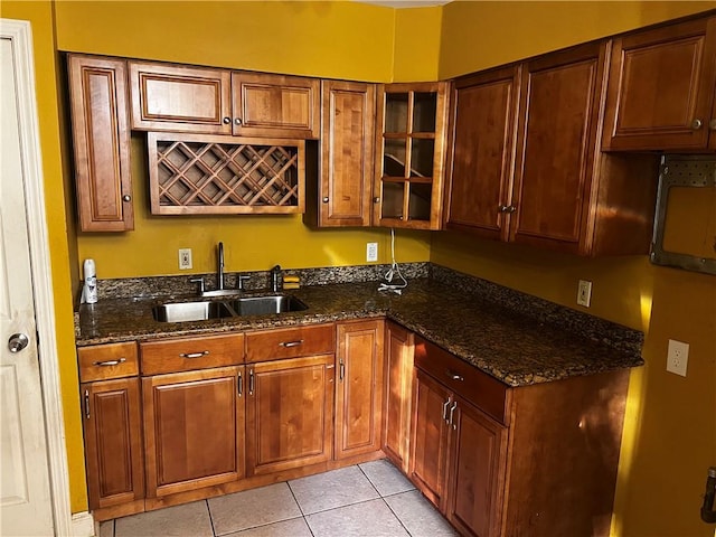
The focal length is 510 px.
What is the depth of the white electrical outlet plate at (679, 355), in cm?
188.2
